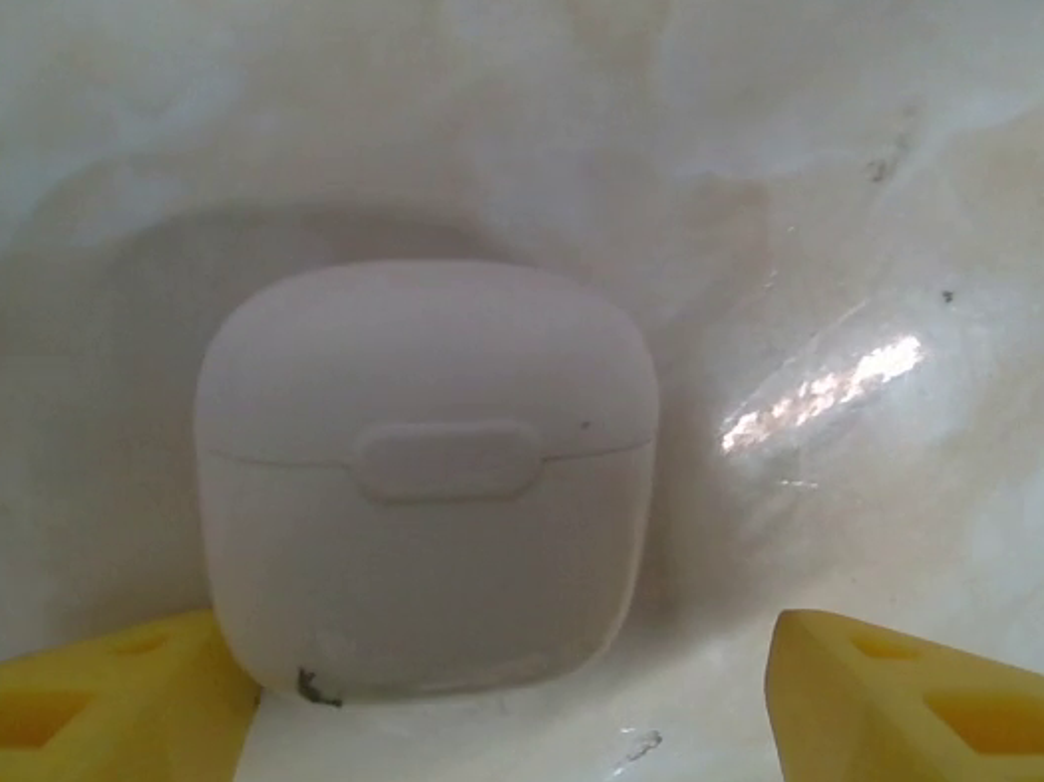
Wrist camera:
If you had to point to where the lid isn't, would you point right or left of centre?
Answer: right
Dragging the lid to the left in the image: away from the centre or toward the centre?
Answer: away from the centre
